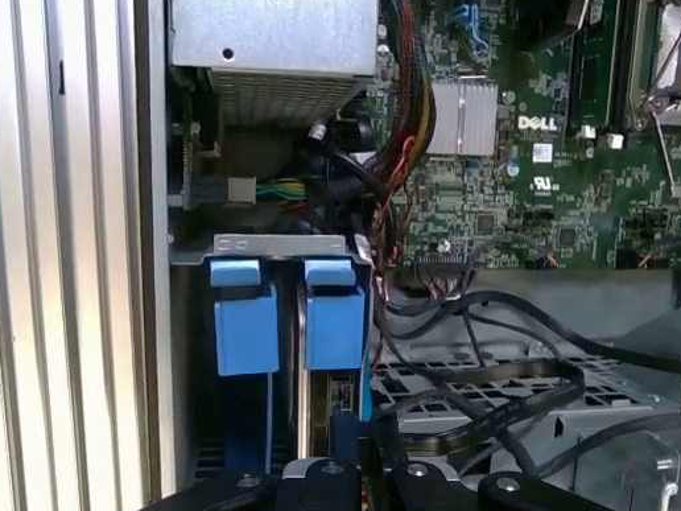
Checking: how far is the spot at column 82, row 1 from the spot at column 652, row 48, in cm? No need to be exact. Answer in JSON.
Answer: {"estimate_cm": 35}
Judge whether the spot at column 74, row 379 lies more than 45cm away from the camera. Answer in JSON.
Answer: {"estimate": false}
Looking at this photo, what's the depth of the spot at column 487, row 317, in cm? No need to be exact. Answer in JSON.
Answer: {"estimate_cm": 36}
depth of the spot at column 483, row 219
(in cm) No need to be exact. Answer in JSON.
Answer: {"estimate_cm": 33}
